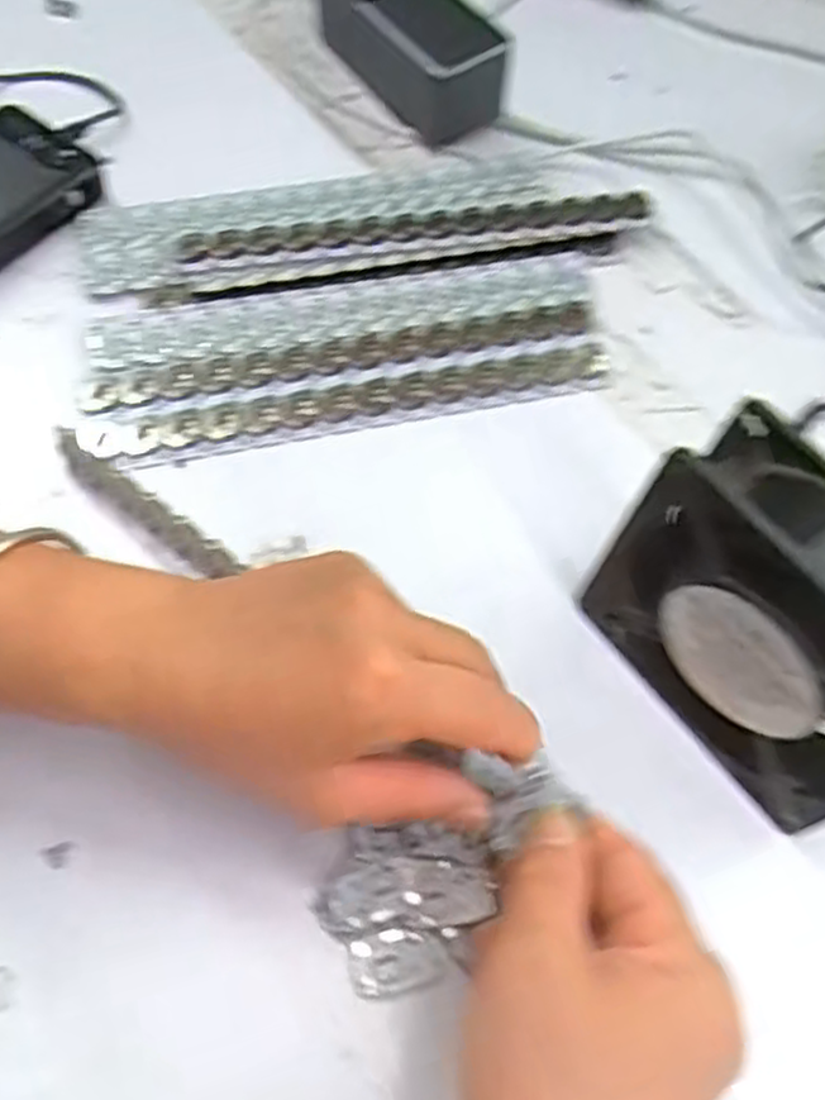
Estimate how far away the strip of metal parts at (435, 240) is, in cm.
47.7
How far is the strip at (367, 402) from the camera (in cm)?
43.2
